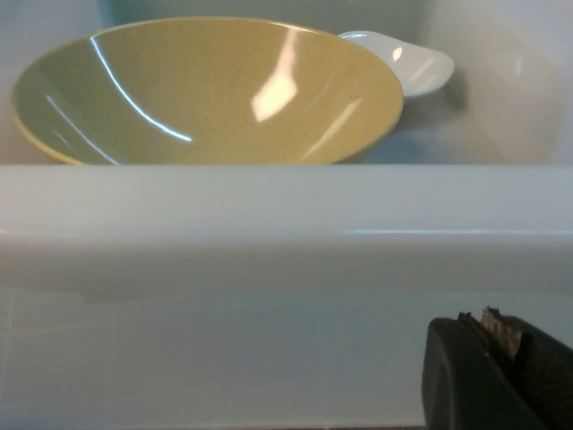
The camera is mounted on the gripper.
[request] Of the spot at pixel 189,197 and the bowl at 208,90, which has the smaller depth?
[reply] The spot at pixel 189,197.
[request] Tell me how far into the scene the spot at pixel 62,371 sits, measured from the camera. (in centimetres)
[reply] 18.5cm.
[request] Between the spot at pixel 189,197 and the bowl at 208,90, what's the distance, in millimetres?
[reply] 287mm.
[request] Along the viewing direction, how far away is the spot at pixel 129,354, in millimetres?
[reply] 178mm.
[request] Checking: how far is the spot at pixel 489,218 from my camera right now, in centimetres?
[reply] 13.4cm.
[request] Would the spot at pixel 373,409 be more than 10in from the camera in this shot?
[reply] No.
